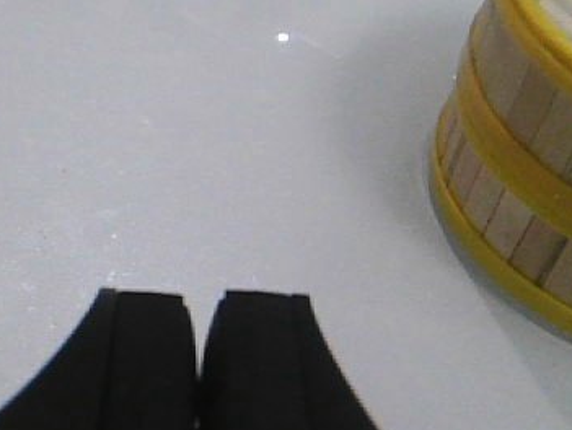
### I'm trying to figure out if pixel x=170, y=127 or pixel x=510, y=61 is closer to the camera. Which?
Pixel x=510, y=61

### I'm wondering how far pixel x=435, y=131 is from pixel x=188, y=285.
17.2 cm

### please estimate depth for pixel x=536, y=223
37.5 cm

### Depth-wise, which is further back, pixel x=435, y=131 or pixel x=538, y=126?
Pixel x=435, y=131

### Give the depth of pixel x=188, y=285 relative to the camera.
38.9 cm

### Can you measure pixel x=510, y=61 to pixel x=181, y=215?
17.6 cm

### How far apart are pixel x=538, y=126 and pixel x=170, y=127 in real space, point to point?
20.4 cm

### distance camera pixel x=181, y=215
41.7 cm

